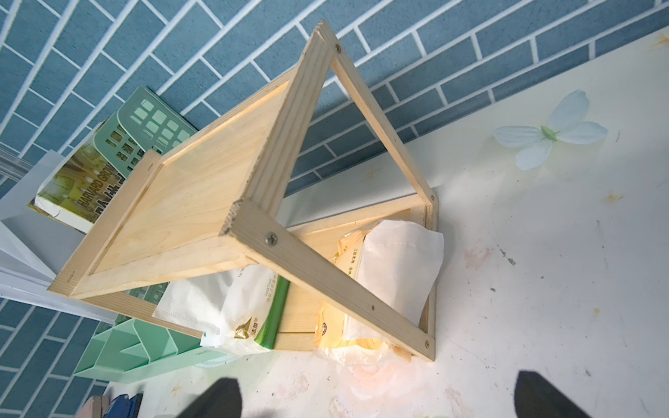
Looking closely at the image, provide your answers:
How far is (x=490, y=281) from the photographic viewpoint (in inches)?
10.78

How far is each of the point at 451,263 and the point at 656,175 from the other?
0.648ft

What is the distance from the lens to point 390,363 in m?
0.297

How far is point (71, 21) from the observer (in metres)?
0.462

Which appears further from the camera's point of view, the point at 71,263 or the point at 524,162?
the point at 71,263

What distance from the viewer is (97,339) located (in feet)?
2.033

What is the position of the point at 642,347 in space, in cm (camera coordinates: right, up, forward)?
(22.4, -9.4, 18.1)

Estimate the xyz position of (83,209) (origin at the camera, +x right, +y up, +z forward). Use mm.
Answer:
(-362, -2, 474)

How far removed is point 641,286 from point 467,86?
313mm

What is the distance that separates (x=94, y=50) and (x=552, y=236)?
0.661m

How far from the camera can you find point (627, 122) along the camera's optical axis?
0.269 meters

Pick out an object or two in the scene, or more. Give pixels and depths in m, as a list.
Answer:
- counter [578,267]: 0.232 m

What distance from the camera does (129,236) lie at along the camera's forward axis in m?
0.315

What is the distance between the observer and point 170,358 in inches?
19.70

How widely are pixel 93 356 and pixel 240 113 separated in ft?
1.932

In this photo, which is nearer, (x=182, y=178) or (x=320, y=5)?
(x=182, y=178)

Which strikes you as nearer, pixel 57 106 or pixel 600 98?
pixel 600 98

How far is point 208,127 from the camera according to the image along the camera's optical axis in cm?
34.0
